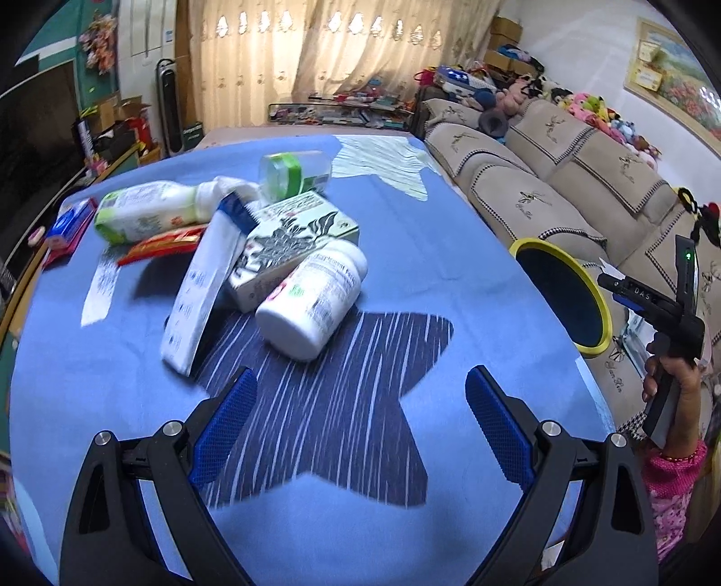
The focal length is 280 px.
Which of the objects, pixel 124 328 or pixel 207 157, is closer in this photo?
pixel 124 328

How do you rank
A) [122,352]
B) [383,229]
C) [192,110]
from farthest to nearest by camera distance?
[192,110]
[383,229]
[122,352]

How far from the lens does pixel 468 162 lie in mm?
1361

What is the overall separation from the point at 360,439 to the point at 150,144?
2.465 metres

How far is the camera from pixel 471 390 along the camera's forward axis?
0.104 m

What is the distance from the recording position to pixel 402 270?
0.247 m

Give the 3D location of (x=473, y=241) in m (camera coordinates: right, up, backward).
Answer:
(0.132, 0.064, -0.295)

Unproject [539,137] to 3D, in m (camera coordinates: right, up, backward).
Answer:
(1.248, 1.101, -1.372)

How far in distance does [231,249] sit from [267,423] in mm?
115

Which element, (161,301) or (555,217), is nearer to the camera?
(161,301)

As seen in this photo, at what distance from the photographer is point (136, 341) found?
16.3 centimetres

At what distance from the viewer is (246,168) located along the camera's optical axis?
12.64 inches

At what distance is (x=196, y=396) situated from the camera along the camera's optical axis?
5.94 inches

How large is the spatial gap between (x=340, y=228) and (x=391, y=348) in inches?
4.12

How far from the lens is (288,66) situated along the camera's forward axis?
185.2 cm

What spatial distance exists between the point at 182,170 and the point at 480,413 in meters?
0.418

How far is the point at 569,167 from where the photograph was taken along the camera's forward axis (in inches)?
46.48

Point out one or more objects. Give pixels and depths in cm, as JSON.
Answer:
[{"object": "patterned box", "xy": [289, 253], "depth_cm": 19.7}, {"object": "green jar", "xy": [293, 174], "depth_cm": 25.5}, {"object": "white pill bottle", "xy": [311, 302], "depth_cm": 16.1}, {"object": "table", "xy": [451, 253], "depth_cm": 27.5}, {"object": "milk bottle", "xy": [153, 212], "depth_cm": 19.6}, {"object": "tall white box", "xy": [203, 289], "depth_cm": 15.4}]
